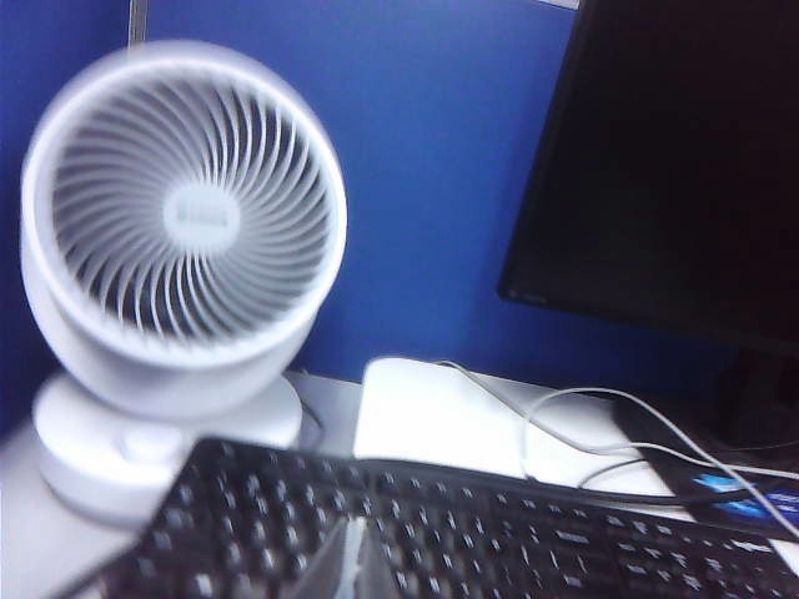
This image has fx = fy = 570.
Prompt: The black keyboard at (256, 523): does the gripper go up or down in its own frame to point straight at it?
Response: down

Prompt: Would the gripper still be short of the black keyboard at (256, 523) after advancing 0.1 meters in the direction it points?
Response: yes

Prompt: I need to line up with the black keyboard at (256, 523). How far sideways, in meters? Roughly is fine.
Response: left: 0.09 meters

